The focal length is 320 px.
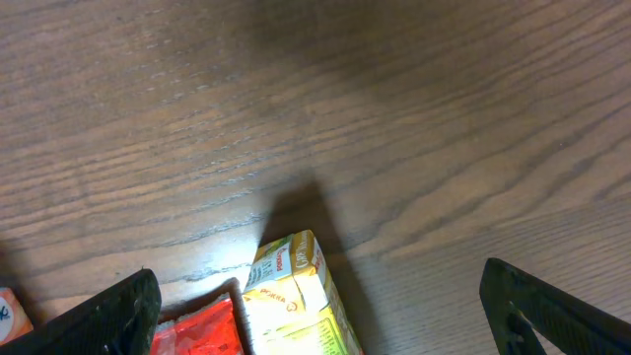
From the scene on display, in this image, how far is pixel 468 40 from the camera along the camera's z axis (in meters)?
0.190

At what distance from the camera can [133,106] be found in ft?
0.616

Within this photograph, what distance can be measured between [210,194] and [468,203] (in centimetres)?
16.4

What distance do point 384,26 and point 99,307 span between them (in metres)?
0.188

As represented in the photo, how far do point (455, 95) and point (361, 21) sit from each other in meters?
0.072

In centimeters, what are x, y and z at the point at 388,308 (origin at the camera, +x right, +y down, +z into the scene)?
(5.1, 8.8, 21.4)

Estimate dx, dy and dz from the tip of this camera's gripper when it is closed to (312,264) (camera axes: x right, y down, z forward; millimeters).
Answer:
(0, 7, 57)

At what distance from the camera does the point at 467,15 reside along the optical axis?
187mm

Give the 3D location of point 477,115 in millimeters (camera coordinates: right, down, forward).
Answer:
(102, -37, 197)

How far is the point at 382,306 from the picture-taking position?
0.213m

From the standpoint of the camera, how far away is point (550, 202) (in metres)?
0.207

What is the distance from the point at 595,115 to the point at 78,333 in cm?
27.2

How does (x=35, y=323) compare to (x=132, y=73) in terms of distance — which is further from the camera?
(x=35, y=323)

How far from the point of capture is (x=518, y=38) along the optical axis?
0.625 feet

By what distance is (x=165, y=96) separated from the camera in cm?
18.8

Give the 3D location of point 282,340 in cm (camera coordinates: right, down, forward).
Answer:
(-1.4, 7.9, 15.2)

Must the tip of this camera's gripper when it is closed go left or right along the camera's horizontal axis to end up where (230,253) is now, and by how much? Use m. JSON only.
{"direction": "left", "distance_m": 0.052}

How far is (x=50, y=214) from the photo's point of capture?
0.195 metres

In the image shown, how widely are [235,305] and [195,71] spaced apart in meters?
0.148

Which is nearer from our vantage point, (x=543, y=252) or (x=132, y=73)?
(x=132, y=73)

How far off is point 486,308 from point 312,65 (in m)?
0.150

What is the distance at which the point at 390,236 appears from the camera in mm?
206

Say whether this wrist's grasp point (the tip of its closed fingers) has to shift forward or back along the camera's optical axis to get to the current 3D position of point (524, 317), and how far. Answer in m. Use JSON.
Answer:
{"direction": "back", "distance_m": 0.017}

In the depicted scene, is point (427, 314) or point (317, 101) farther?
point (427, 314)

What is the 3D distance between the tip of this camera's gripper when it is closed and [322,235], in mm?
110
